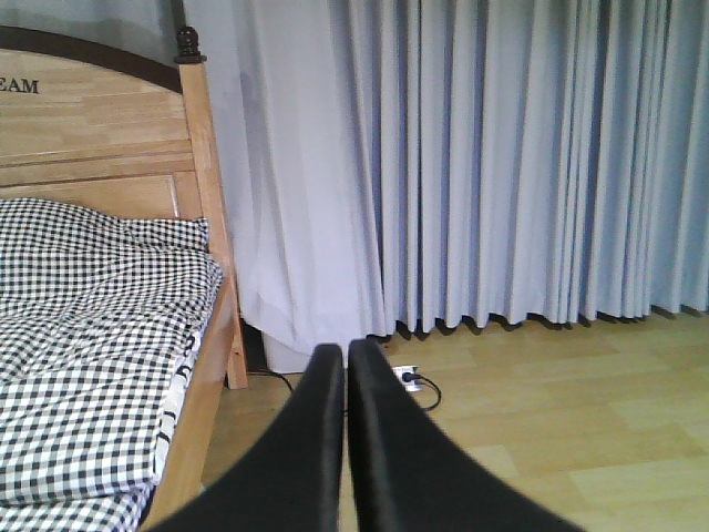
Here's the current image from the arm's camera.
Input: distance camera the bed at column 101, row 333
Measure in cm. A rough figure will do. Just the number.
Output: 104
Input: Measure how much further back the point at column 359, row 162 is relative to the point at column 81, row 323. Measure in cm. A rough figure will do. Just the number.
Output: 73
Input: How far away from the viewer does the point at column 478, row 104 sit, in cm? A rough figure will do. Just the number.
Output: 187
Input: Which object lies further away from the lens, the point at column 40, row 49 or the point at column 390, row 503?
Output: point at column 40, row 49
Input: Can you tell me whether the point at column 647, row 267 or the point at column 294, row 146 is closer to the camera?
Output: point at column 294, row 146
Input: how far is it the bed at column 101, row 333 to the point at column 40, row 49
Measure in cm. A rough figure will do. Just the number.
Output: 89
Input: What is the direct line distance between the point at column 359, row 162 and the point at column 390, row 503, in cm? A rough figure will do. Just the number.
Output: 179
